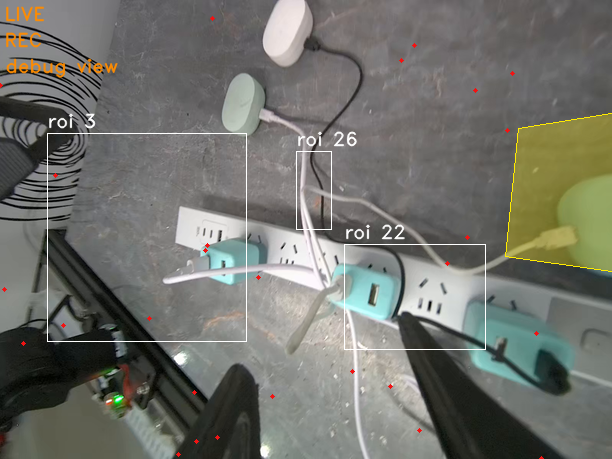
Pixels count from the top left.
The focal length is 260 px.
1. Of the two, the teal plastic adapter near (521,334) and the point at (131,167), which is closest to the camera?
The teal plastic adapter near (521,334)
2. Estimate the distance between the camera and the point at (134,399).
0.395 m
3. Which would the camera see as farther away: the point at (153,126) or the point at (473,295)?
The point at (153,126)
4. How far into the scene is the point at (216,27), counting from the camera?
0.400 m
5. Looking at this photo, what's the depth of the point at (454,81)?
0.234 m
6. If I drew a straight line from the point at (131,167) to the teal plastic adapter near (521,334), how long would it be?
0.527 m
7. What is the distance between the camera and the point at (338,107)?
0.293 m
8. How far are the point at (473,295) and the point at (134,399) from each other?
0.468 m
